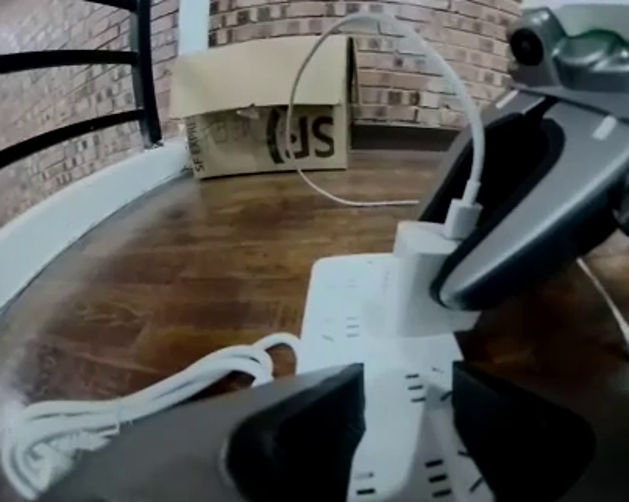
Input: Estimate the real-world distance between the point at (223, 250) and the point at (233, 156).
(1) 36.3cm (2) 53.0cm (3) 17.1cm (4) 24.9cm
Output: 1
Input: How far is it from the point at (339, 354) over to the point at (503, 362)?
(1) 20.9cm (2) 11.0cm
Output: 2
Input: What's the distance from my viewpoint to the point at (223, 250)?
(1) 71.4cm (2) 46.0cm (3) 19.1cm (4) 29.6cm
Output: 4
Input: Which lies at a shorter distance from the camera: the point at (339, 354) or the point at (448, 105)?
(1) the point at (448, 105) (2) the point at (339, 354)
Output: 2
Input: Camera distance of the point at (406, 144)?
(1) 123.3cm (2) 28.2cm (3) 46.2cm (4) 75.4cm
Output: 4
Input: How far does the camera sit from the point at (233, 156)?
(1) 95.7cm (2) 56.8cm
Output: 2
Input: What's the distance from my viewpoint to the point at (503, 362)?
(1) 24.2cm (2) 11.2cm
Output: 2
